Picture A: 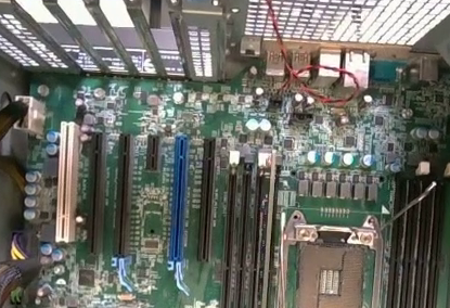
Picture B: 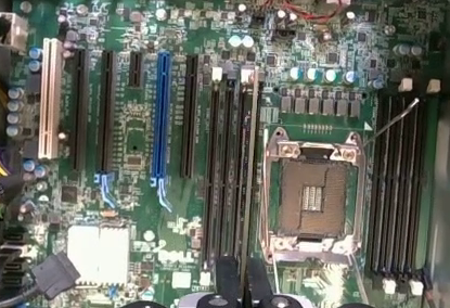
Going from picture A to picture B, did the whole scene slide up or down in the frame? up
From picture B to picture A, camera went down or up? up
